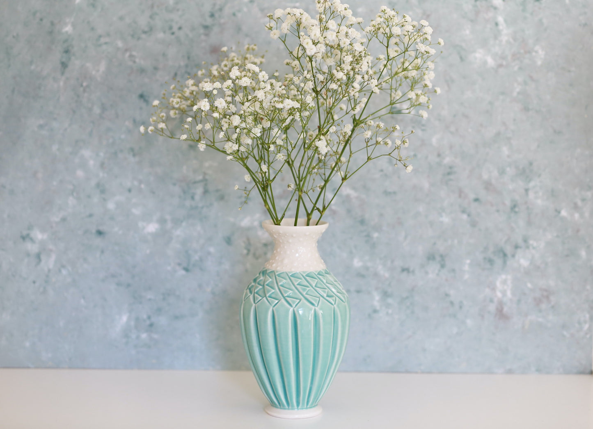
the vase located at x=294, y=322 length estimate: 20.6 cm
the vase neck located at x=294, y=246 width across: 5.8 cm
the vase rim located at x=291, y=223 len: 7.2 cm
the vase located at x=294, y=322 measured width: 11.2 cm
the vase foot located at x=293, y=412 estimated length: 6.0 cm
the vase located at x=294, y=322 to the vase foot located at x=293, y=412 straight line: 10.4 cm
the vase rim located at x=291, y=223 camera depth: 89.2 cm
